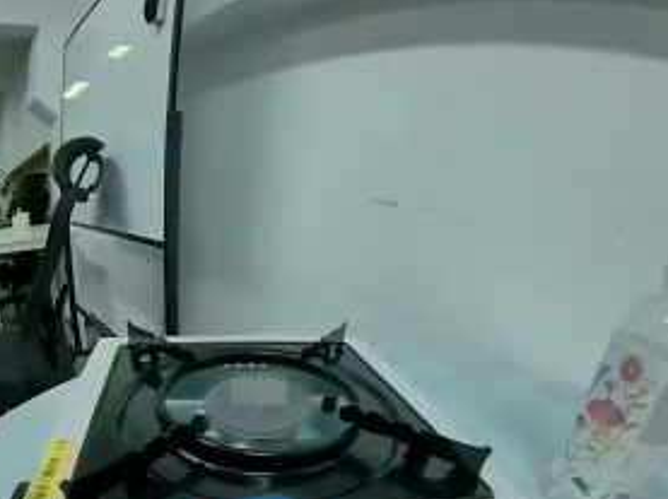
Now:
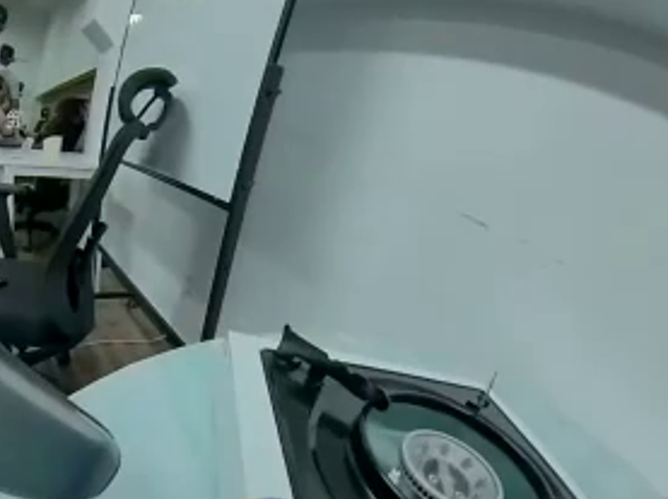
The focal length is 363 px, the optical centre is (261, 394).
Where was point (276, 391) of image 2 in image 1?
[114, 370]
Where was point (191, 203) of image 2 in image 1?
[144, 250]
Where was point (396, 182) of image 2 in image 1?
[310, 186]
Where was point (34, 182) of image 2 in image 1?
[10, 258]
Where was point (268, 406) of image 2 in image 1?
[102, 380]
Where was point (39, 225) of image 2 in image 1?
[22, 297]
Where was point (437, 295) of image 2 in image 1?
[368, 279]
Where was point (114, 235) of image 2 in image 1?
[93, 294]
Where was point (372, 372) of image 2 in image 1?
[205, 345]
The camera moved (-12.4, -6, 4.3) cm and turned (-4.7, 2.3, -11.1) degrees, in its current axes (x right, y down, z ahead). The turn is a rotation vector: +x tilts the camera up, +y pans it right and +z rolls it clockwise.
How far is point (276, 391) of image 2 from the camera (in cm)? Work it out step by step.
Same point in image 1: (114, 370)
Lens distortion: small
Without the rotation = (114, 370) rotated by (4.7, -2.3, 11.1) degrees = (105, 309)
Disparity in x = 105 - 276 = -171 px
Pixels from centre = 105 - 261 = -156 px
Depth = (focal length * move right - pixels from centre * move ahead) / disparity = (363 * (-12.4) - (-156) * 4.3) / (-171) = (-4501.2 - (-670.8)) / (-171) = -3830.4 / (-171) = 22.4 cm
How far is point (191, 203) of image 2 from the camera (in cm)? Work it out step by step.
Same point in image 1: (144, 250)
Lens distortion: too large to triangulate
Depth by eye ≈ 148.0 cm
